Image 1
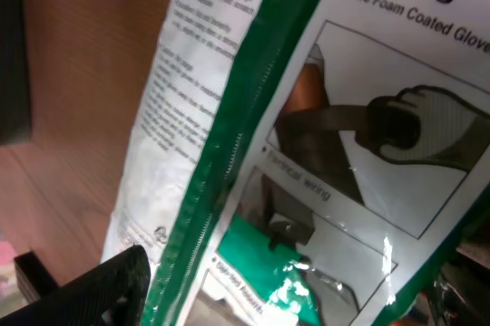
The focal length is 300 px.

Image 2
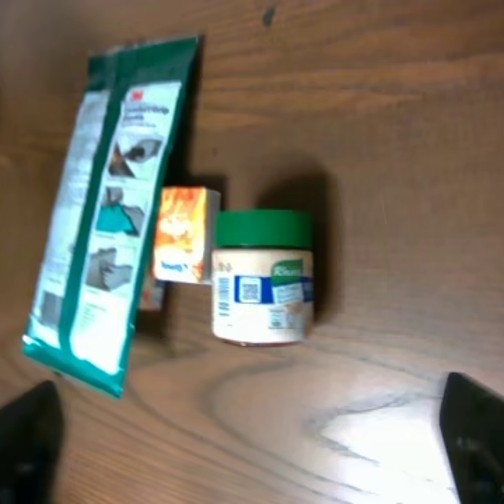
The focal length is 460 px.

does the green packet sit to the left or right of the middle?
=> left
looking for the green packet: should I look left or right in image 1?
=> right
